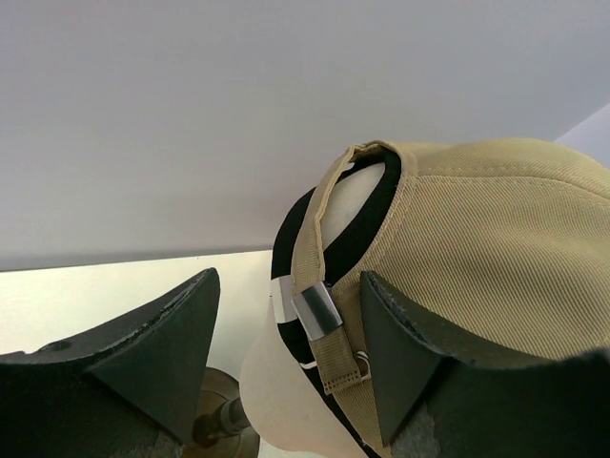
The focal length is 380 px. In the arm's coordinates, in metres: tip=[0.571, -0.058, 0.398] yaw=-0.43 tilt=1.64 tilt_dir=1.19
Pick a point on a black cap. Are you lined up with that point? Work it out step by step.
Black cap: pixel (367, 224)
Going straight down, the gripper lands at: (278, 287)
Gap right in the picture ~ 0.017 m
Gap up in the picture ~ 0.016 m
Picture right, in the arm's axes = (cos(yaw), sin(yaw)) = (cos(-0.43), sin(-0.43)) = (0.909, -0.417)
Picture up, in the arm's axes = (-sin(yaw), cos(yaw)) = (0.417, 0.909)
Move = gap right * picture right + gap up * picture up = 0.017 * (0.909, -0.417) + 0.016 * (0.417, 0.909) = (0.022, 0.007) m
Goal = tip + move = (0.571, -0.058) + (0.022, 0.007) = (0.593, -0.051) m
Length of the move = sqrt(0.022**2 + 0.007**2) = 0.023 m
Lined up (within 0.02 m)? 0.023 >= 0.02, so no
